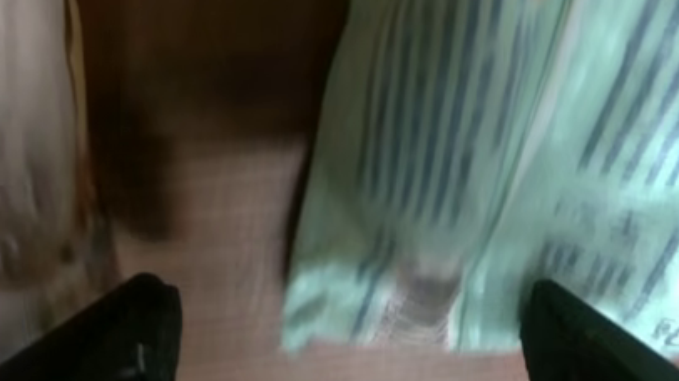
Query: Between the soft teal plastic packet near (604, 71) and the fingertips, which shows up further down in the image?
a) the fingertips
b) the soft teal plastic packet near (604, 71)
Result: a) the fingertips
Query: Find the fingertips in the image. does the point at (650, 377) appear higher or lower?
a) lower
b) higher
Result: a) lower
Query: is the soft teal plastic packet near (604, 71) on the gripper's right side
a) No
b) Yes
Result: b) Yes
